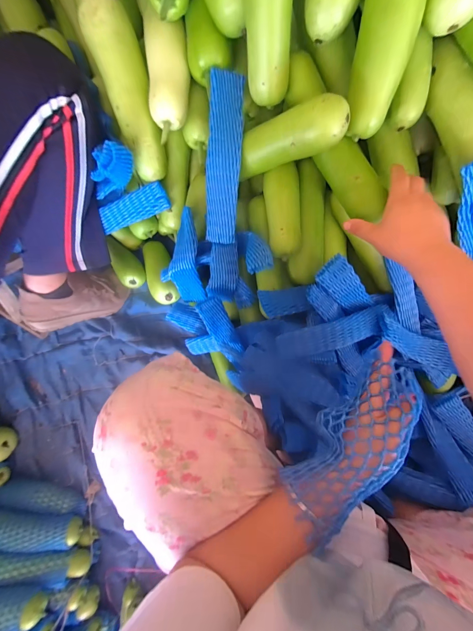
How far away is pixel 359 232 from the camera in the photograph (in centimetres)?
35.4

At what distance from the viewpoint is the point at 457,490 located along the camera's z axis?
426 mm

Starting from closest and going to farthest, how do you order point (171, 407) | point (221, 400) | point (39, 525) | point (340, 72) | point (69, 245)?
point (171, 407), point (221, 400), point (340, 72), point (69, 245), point (39, 525)

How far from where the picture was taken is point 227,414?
299 mm

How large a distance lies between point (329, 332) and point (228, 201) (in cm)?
27.0

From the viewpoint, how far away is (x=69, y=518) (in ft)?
2.083

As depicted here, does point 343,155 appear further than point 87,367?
No

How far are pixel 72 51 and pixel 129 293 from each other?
0.467m

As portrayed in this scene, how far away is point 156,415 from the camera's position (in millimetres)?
257

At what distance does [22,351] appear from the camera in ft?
2.253

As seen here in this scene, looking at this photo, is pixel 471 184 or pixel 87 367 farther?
pixel 87 367

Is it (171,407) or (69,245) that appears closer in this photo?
(171,407)

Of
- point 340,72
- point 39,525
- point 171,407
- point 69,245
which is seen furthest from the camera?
point 39,525

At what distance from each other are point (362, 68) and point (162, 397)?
44.7 cm

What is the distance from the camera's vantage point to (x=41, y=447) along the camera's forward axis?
688 millimetres

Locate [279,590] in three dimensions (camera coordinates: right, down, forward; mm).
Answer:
(38, 240, 222)

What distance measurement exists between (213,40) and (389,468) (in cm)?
56.7

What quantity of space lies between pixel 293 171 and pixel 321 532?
1.602 feet

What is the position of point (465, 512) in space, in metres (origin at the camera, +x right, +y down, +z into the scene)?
(0.387, 0.333, 0.429)

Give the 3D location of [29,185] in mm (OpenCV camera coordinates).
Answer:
(-316, -198, 388)

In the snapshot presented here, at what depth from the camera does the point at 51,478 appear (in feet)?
2.253

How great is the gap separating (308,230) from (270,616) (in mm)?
468

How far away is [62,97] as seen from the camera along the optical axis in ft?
1.208
